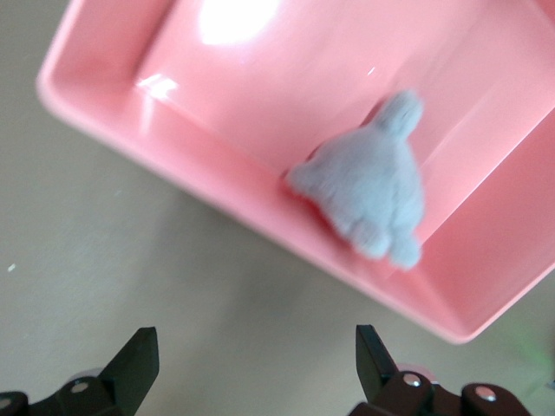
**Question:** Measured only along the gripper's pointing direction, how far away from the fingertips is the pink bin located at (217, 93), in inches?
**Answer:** 4.4 inches.

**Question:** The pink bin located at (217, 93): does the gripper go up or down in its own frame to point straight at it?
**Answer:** Up.

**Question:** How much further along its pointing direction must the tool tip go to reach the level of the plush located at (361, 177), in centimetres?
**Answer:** 7.7 centimetres.

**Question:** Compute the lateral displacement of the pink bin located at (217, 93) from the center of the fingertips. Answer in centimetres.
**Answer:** 3.6 centimetres left.

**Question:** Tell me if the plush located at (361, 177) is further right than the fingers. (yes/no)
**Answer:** Yes.

